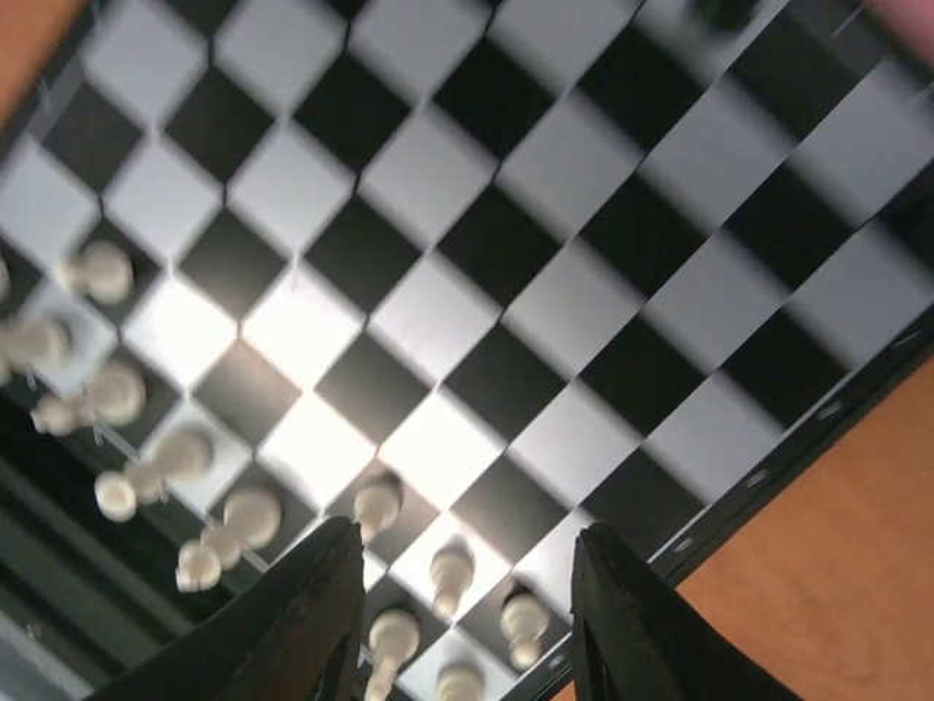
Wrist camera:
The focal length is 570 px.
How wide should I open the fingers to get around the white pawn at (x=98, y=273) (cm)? 2.2 cm
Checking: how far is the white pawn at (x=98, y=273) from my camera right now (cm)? 18.5 cm
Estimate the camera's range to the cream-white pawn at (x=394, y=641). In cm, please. 19.7 cm
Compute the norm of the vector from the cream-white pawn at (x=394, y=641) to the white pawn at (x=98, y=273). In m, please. 0.158 m
